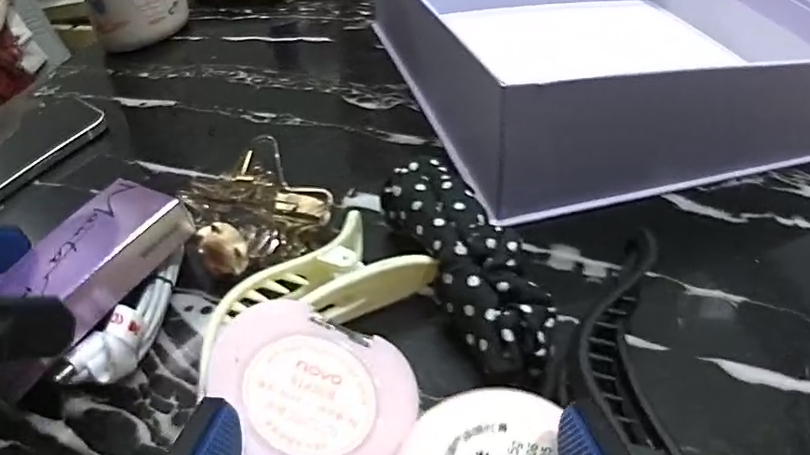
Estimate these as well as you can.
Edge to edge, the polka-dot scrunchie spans 29 mm.
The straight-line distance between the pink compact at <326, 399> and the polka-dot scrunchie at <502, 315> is 53 mm.
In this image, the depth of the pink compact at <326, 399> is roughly 135 mm.
